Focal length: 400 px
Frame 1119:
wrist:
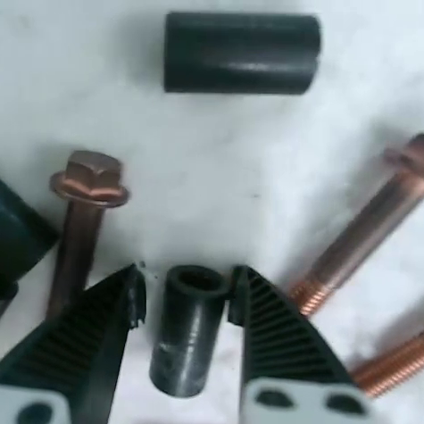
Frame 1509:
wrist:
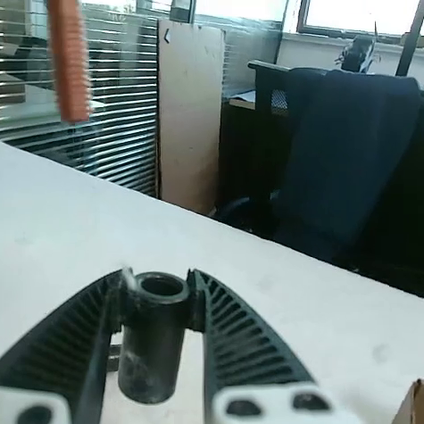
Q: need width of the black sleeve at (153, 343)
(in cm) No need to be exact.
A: Best guess: 2 cm.
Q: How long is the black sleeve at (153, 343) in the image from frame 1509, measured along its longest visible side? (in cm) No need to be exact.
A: 4 cm or so.
